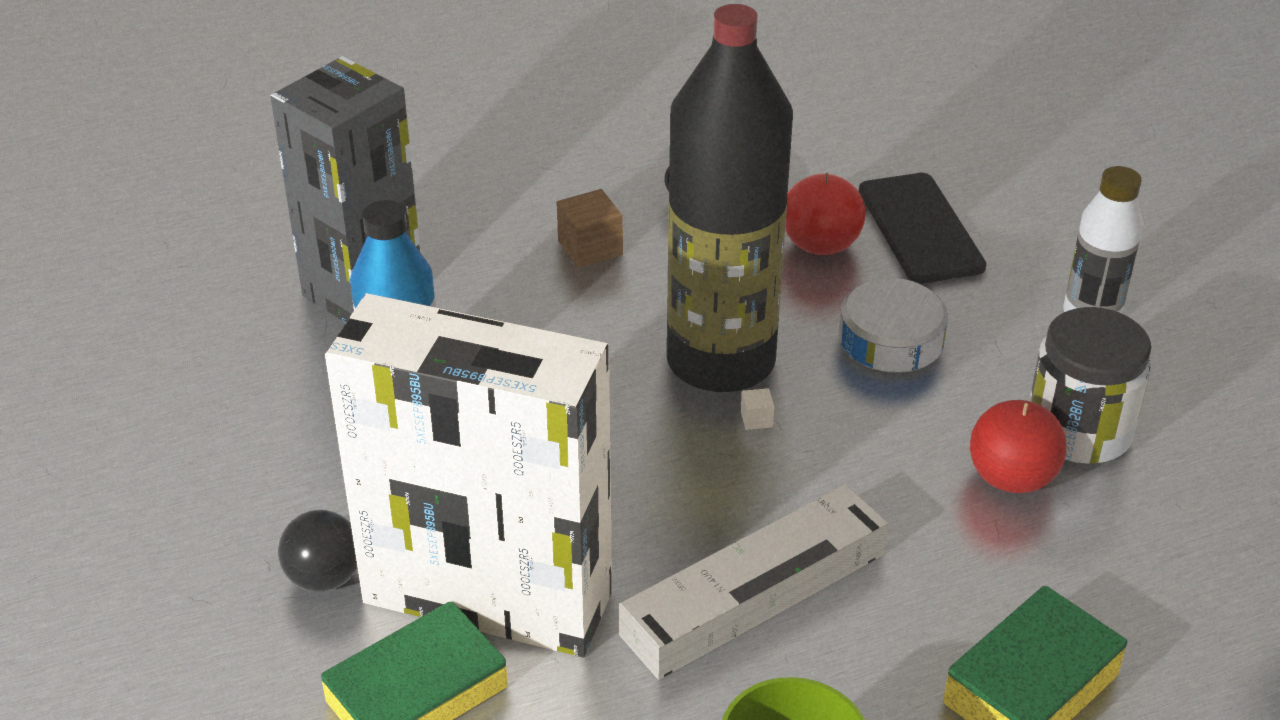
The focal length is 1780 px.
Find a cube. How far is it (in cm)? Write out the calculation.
Location: (590, 228)
Edges: (581, 194), (599, 261)
Size in pixels = √((599 − 581)² + (261 − 194)²) = 69 px
Actual size ≈ 5.9 cm
Depth = focal length × actual size / size in pixels = 1780 × 5.9 / 69 = 152.2 cm
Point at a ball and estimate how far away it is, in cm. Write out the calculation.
Location: (318, 551)
Edges: (310, 511), (322, 591)
Size in pixels = √((322 − 310)² + (591 − 511)²) = 81 px
Actual size ≈ 5.5 cm
Depth = focal length × actual size / size in pixels = 1780 × 5.5 / 81 = 120.9 cm
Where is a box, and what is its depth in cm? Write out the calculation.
Location: (340, 170)
Edges: (287, 198), (412, 178)
Size in pixels = √((412 − 287)² + (198 − 178)²) = 127 px
Actual size ≈ 9.9 cm
Depth = focal length × actual size / size in pixels = 1780 × 9.9 / 127 = 138.8 cm
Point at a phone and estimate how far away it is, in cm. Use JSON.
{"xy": [922, 228], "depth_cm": 154.2}
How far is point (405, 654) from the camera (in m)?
1.164
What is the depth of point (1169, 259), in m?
1.523
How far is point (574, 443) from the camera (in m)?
1.065
